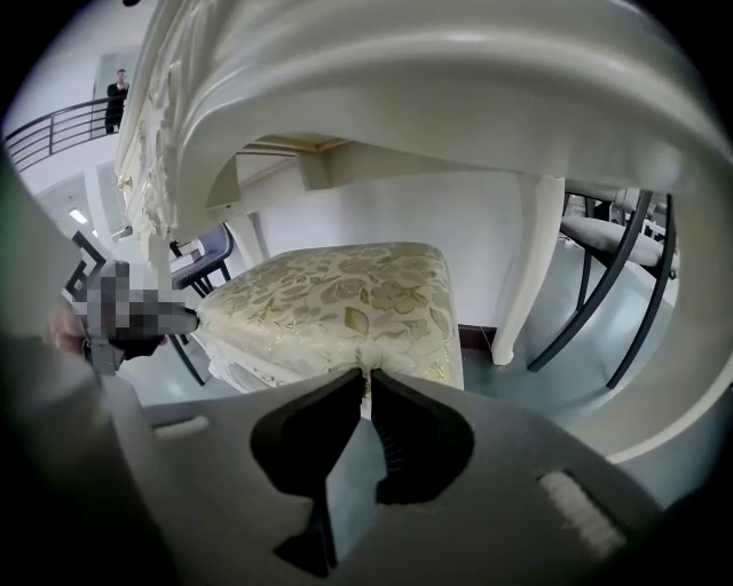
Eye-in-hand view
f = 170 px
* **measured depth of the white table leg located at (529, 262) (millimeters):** 282
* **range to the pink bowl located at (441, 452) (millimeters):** Not in frame.
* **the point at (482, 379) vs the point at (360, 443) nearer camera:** point at (360, 443)
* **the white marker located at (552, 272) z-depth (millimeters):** Not in this picture.
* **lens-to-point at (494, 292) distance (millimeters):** 432
